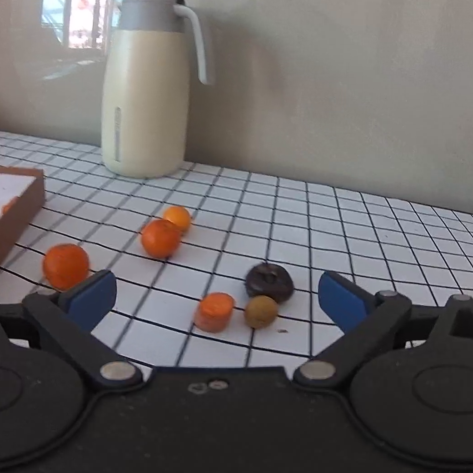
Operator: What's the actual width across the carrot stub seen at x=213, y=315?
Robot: 2.6cm
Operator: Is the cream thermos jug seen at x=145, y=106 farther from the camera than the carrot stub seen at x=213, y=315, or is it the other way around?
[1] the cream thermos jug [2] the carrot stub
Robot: [1]
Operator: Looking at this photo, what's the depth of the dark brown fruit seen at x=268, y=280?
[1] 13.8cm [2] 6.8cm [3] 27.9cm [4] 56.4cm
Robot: [3]
